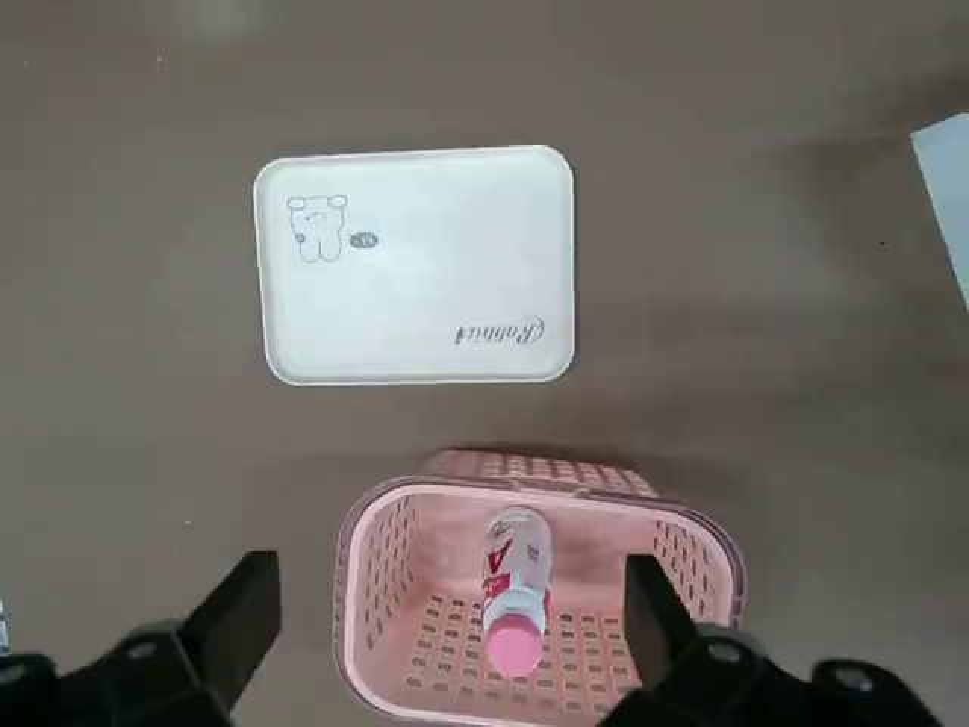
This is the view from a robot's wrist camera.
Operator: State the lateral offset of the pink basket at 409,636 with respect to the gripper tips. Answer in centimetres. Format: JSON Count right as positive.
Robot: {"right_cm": -6.9}
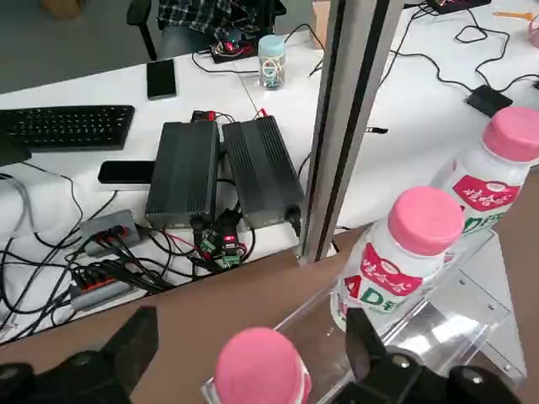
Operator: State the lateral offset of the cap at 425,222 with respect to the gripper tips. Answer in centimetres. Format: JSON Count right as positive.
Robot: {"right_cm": 9.7}
